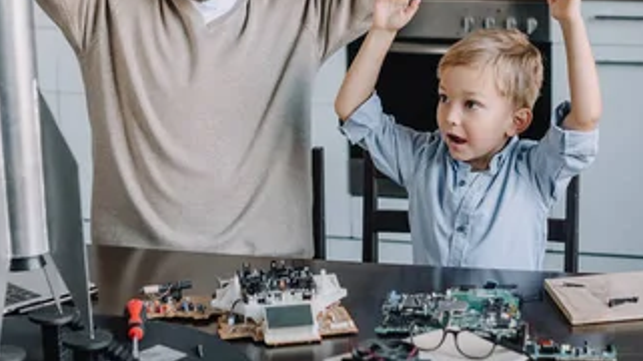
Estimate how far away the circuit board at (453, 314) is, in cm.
219.5
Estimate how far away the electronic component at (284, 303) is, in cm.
221.9
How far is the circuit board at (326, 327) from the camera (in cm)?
218.8
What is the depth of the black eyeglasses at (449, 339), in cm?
202.0
